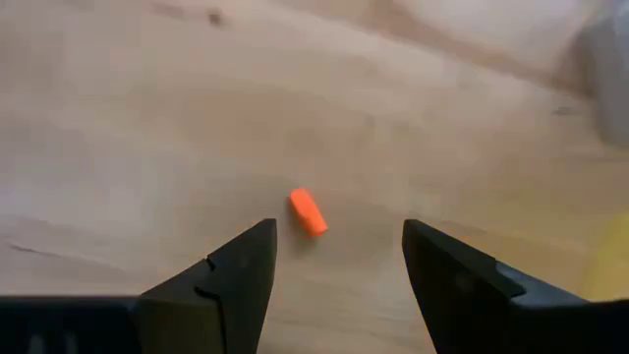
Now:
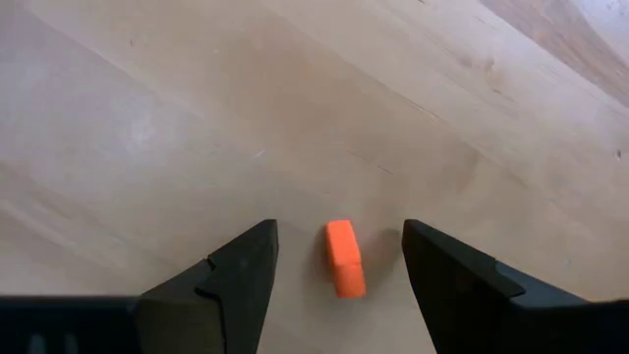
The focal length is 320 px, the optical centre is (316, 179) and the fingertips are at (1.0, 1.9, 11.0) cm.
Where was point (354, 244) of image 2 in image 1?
[312, 203]
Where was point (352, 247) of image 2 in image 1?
[311, 205]
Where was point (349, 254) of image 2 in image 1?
[310, 209]
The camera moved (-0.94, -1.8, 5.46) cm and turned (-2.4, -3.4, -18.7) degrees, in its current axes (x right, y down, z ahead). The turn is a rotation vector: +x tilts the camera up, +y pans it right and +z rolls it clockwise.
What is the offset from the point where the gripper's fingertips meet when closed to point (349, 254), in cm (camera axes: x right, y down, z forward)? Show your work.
Same point in image 1: (310, 209)
Lens distortion: small
Without the rotation = (310, 209) rotated by (2.4, 3.4, 18.7) degrees = (322, 195)
Shift in y = 195 - 254 = -59 px
Pixels from centre = 195 - 179 = 16 px
Depth = (focal length * move down - pixels from centre * move ahead) / shift = (320 * (-1.8) - 16 * 5.46) / (-59) = (-576 - 87.36) / (-59) = -663.36 / (-59) = 11.2 cm
Right of the camera = (x - centre x) * depth / focal length = (349 - 316) * 11.2 / 320 = 1.2 cm
Down from the camera = (y - centre y) * depth / focal length = (254 - 179) * 11.2 / 320 = 2.6 cm
Offset = (right, down, depth) - fingertips = (1.2, 2.6, 11.2) - (1.0, 1.9, 11.0) = (0.2, 0.7, 0.2) cm
Between the fingers? yes
